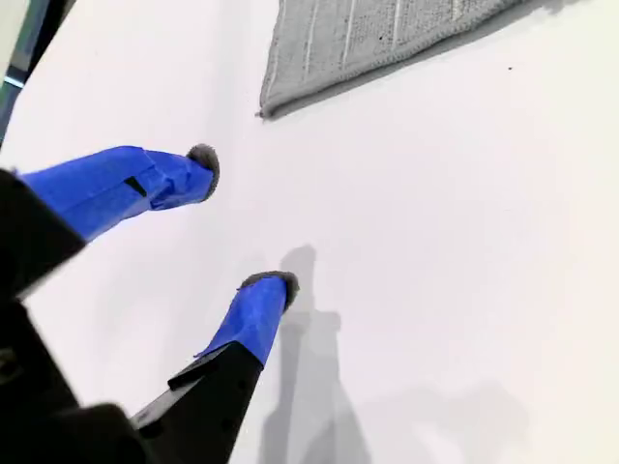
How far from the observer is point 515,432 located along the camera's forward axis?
11.2 cm

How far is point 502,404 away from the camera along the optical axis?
11.6cm

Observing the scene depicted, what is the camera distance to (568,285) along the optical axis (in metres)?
0.112

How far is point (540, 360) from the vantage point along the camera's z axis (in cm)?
11.3

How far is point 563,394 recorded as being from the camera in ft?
0.353

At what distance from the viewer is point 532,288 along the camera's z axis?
11.8 cm

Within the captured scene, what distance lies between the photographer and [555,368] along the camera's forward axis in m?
0.110

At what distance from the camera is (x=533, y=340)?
4.53 inches
